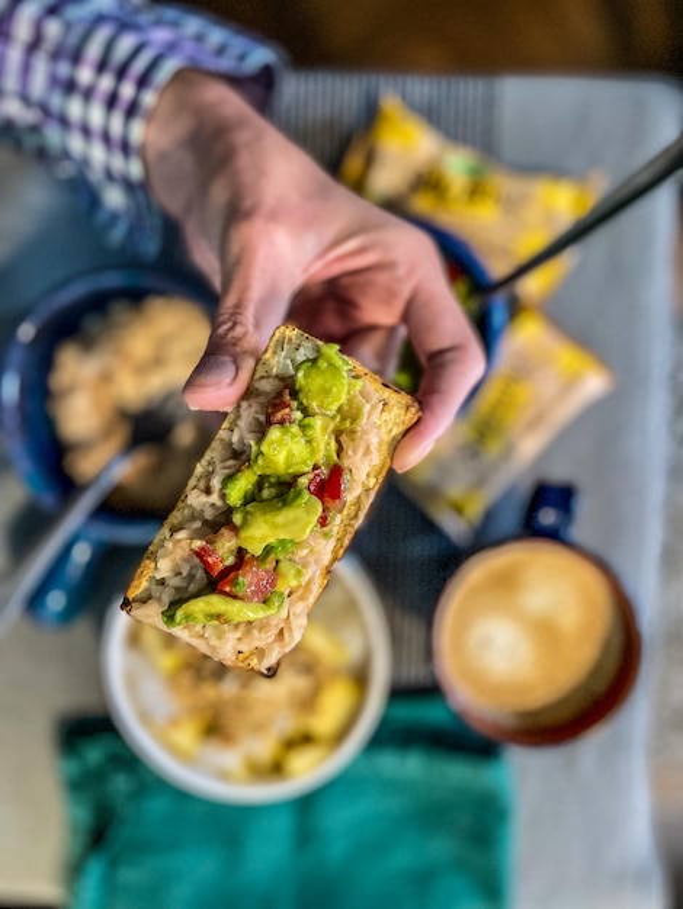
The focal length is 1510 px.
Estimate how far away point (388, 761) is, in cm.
74.4
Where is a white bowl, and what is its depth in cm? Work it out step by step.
Location: (212, 784)
Edge pixels: (119, 732), (390, 657)
Apparent size = √((390 − 119)² + (732 − 657)²) = 281 px
Actual size ≈ 13.5 cm
Distance = focal length × actual size / apparent size = 1510 × 13.5 / 281 = 72.5 cm
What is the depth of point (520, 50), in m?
0.892
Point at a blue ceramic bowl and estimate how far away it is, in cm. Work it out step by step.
Location: (474, 279)
Edge pixels: (413, 391), (470, 247)
Apparent size = √((470 − 413)² + (391 − 247)²) = 155 px
Actual size ≈ 7.0 cm
Distance = focal length × actual size / apparent size = 1510 × 7.0 / 155 = 68.2 cm
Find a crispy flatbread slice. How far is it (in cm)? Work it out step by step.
Location: (212, 508)
Edge pixels: (183, 639), (361, 366)
Apparent size = √((361 − 183)² + (639 − 366)²) = 326 px
Actual size ≈ 12.0 cm
Distance = focal length × actual size / apparent size = 1510 × 12.0 / 326 = 55.6 cm
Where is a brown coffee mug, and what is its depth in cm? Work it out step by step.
Location: (536, 632)
Edge pixels: (522, 742), (554, 487)
Apparent size = √((554 − 522)² + (742 − 487)²) = 257 px
Actual size ≈ 12.1 cm
Distance = focal length × actual size / apparent size = 1510 × 12.1 / 257 = 71.1 cm
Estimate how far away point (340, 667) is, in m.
0.736
